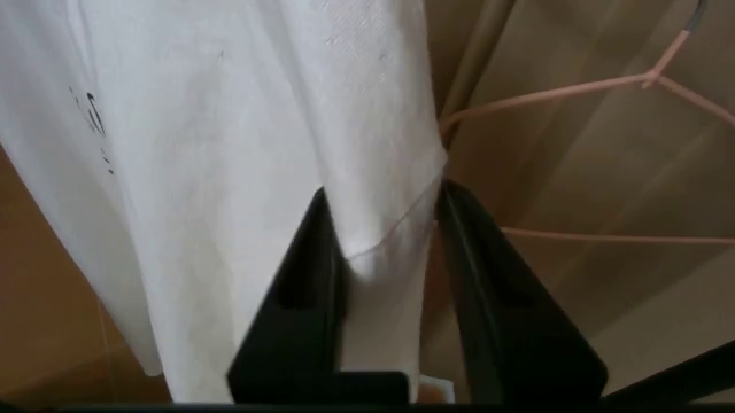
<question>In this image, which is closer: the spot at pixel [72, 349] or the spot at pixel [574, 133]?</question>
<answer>spot at pixel [574, 133]</answer>
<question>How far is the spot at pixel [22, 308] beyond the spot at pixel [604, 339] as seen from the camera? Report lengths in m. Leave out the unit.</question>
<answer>0.437</answer>
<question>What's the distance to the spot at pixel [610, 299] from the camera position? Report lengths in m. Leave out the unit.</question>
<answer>0.580</answer>
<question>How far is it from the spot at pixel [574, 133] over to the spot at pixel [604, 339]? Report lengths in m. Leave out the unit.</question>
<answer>0.348</answer>
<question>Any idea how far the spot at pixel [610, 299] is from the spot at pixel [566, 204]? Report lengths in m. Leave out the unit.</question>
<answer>0.165</answer>
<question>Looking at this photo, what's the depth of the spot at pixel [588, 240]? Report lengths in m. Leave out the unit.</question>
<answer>0.589</answer>
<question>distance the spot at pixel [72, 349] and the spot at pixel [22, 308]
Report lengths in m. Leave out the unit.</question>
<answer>0.210</answer>
